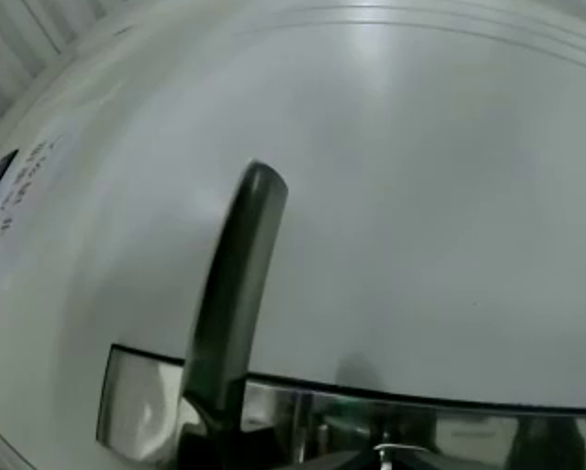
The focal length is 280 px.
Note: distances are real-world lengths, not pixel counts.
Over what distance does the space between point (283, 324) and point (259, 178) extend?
0.083 meters

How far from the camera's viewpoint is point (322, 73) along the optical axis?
30.1 centimetres

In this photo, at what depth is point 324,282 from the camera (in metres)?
0.171

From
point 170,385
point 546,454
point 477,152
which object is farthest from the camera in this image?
point 477,152

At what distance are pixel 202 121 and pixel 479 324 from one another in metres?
0.314

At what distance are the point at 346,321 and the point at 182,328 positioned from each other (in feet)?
0.362

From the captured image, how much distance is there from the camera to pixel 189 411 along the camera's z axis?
8.8 centimetres

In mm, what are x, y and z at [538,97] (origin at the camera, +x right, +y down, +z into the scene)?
(235, -168, 222)

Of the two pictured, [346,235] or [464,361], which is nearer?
[464,361]

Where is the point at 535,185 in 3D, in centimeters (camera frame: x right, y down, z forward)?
(17.6, -5.1, 16.6)

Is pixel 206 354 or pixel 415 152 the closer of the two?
pixel 206 354

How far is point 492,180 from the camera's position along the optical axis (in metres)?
0.178

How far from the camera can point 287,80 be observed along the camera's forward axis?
0.308m

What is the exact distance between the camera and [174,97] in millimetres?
362

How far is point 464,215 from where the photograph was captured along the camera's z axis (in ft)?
0.552

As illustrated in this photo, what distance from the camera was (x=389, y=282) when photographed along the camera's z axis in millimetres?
158

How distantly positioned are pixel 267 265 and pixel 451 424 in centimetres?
12.0

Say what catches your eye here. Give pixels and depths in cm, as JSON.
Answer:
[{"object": "shiny lock plate", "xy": [512, 439], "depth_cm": 8.5}, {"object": "handle", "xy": [235, 296], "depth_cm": 10.7}]
